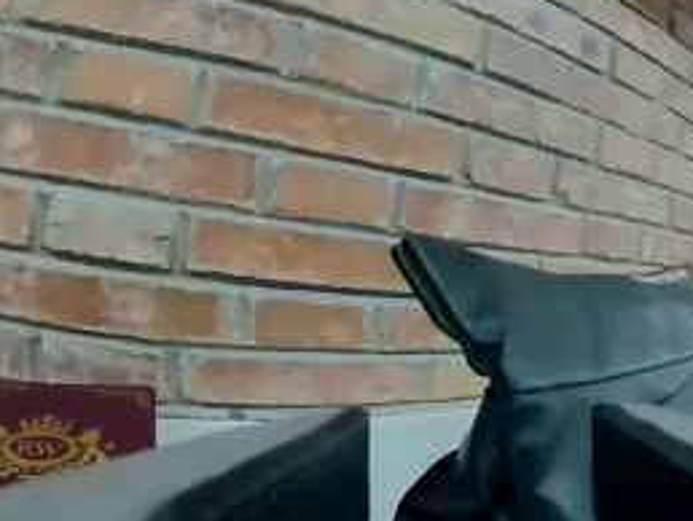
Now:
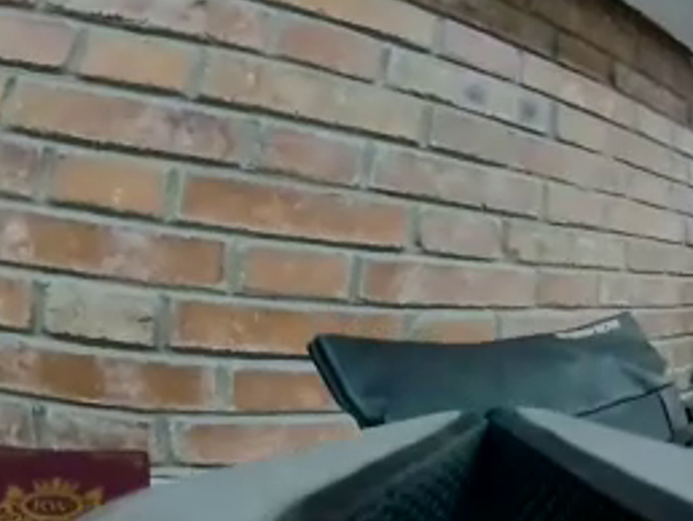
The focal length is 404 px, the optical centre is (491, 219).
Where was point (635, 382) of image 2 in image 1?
out of view
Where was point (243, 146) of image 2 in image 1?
[283, 49]
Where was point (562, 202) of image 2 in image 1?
[615, 148]
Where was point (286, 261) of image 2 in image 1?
[323, 181]
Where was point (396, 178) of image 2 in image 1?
[448, 101]
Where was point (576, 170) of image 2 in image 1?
[630, 115]
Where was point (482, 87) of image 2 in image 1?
[543, 14]
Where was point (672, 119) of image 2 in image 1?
out of view
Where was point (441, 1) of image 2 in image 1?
out of view
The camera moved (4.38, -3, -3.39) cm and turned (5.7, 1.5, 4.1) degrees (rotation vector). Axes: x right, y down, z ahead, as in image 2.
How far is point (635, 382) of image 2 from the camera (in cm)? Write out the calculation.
Match in image 1: out of view, so can't triangulate
Depth by eye ≈ 29.2 cm
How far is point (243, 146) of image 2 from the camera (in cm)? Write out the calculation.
Match in image 1: (283, 49)
Lens distortion: too large to triangulate
Depth by eye ≈ 34.8 cm
